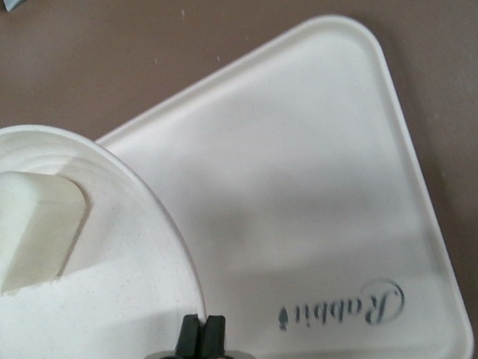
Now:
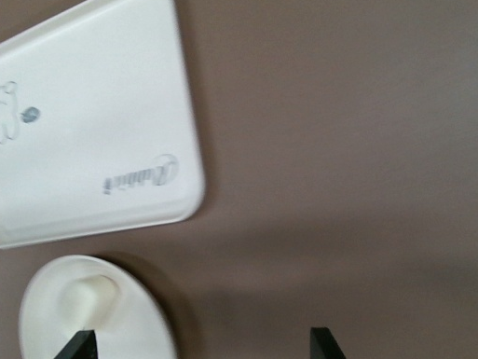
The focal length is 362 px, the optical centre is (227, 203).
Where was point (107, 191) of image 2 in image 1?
[282, 326]
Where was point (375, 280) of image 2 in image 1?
out of view
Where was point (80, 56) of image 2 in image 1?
[220, 141]
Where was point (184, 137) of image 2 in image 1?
[414, 257]
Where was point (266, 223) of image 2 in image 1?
out of view
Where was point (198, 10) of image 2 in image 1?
[423, 59]
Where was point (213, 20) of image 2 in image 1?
[458, 73]
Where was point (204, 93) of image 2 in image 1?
[447, 189]
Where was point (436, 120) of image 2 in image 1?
out of view
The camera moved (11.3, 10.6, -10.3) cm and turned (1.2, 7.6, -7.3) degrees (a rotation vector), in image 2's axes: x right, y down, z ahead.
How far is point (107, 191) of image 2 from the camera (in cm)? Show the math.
Match in image 1: (282, 326)
Lens distortion: small
Corrected for the turn = (282, 326) rotated by (-1.2, -7.6, 7.3) degrees = (217, 336)
Shift in y = 336 - 191 = 145 px
Pixels from centre = 336 - 203 = 133 px
Depth = (focal length * move down - pixels from centre * move ahead) / shift = (362 * 10.6 - 133 * (-10.3)) / 145 = (3837.2 - (-1369.9)) / 145 = 5207.1 / 145 = 35.9 cm
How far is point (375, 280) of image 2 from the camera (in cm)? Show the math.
Match in image 1: out of view, so can't triangulate
Depth by eye: about 27.0 cm
